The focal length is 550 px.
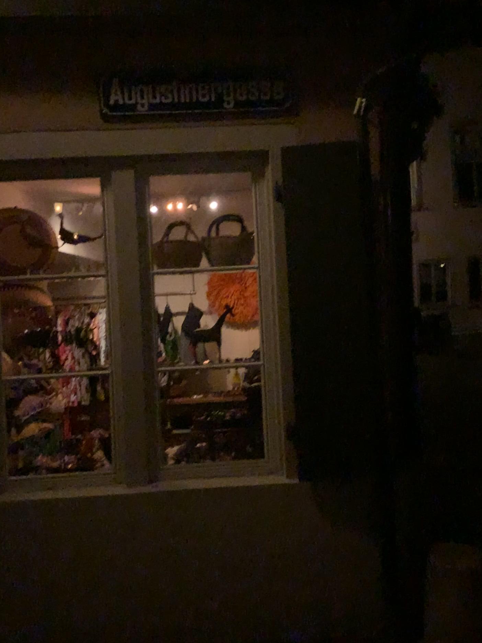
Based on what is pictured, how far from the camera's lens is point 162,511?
254cm

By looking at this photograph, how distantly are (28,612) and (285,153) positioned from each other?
239 centimetres

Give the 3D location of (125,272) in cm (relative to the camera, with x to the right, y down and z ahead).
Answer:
(-54, -23, 257)

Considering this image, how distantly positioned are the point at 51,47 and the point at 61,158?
49 centimetres

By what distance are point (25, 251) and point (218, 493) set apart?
187cm

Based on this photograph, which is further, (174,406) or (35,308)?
(35,308)

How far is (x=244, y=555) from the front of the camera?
8.33 feet

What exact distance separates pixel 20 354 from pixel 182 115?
141 cm

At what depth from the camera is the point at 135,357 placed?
259 cm

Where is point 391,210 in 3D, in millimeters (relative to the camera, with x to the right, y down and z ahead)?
(717, -531, 2616)

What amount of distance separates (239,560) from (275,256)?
141 cm

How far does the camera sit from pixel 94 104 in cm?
253

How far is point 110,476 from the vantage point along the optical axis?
8.50ft

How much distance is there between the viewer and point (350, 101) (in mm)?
2577

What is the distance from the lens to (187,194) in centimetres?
417

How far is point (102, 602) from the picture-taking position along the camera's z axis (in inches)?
98.8

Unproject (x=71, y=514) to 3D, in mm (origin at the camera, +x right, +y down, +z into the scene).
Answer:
(-770, 877, 2518)

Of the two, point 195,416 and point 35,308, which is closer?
point 195,416

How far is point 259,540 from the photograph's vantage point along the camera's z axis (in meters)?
2.55

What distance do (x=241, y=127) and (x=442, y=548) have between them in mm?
2101

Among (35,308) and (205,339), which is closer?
(205,339)
